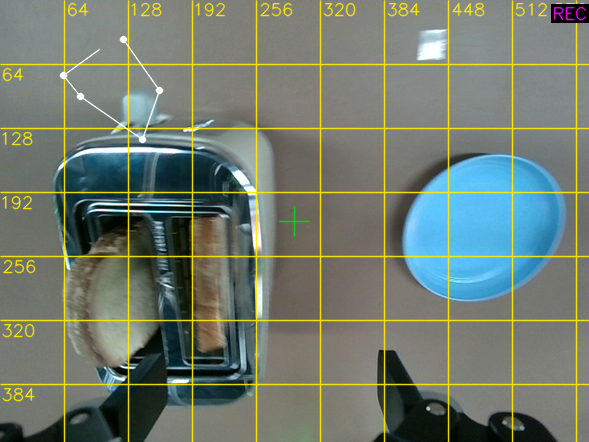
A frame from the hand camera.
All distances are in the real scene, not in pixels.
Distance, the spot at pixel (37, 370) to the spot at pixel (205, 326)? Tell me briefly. 0.425 m or so.
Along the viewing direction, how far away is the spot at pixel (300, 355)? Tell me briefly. It's roughly 0.536 m from the lens.
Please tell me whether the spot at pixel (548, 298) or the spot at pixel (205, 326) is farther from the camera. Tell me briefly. That would be the spot at pixel (548, 298).
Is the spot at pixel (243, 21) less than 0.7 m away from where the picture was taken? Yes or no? yes
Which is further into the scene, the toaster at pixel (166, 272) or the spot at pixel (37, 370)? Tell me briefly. The spot at pixel (37, 370) sits farther back.
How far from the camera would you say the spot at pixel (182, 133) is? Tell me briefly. Maybe 0.272 m.
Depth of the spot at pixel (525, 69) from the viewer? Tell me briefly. I'd say 0.395 m.
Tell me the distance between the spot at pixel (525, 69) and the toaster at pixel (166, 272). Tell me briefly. My estimate is 0.431 m.
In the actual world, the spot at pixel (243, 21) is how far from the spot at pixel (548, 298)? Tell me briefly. ~0.543 m
